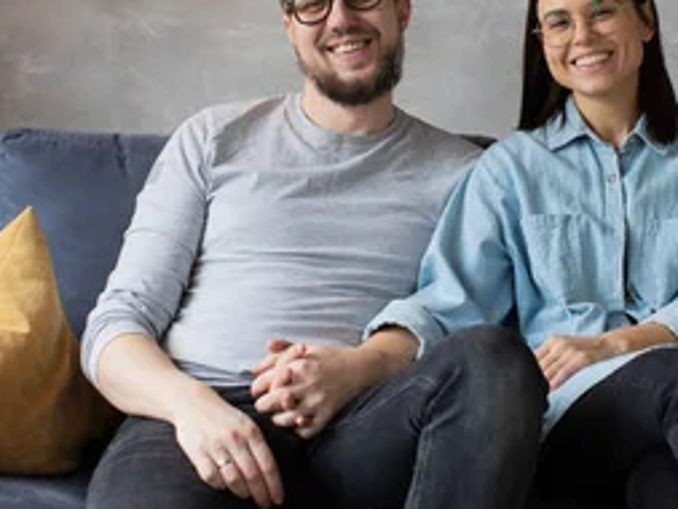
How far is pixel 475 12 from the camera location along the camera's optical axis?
9.89 ft

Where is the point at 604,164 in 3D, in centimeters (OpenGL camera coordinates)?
(39, 13, -248)

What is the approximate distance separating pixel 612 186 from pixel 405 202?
30 cm

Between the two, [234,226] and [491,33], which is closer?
[234,226]

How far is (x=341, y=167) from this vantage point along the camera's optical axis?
248 cm

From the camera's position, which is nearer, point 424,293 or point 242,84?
point 424,293

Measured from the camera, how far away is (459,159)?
2550 millimetres

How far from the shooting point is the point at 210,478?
205cm

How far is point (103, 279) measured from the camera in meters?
2.69

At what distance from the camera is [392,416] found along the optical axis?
6.78 feet

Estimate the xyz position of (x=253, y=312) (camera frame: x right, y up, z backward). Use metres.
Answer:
(-0.12, -0.08, -2.38)

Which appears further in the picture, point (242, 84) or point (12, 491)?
point (242, 84)

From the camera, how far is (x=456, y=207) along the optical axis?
246 centimetres

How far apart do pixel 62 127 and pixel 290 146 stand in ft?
2.34

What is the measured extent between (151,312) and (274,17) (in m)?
0.84

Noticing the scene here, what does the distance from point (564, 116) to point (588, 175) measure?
107 millimetres

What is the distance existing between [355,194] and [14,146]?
0.62 m

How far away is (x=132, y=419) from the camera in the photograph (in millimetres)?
2281

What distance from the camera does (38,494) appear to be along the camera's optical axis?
225 centimetres

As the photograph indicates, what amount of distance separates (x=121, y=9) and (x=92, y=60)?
104 mm

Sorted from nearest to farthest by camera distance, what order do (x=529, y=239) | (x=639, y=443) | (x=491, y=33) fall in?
(x=639, y=443) < (x=529, y=239) < (x=491, y=33)

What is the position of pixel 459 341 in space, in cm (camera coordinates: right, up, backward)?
(14, -10, -202)

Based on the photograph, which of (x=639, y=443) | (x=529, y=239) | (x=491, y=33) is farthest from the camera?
(x=491, y=33)
